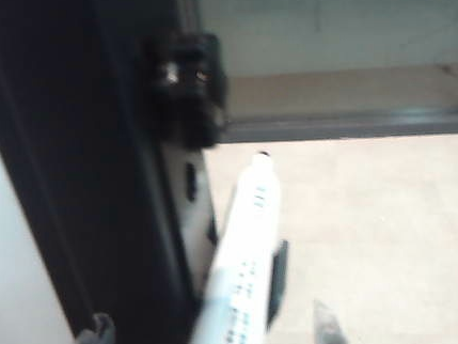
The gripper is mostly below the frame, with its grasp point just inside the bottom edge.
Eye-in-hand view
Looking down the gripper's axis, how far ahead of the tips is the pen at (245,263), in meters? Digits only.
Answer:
0.018
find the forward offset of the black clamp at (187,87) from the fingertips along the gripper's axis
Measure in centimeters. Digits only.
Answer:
1.2
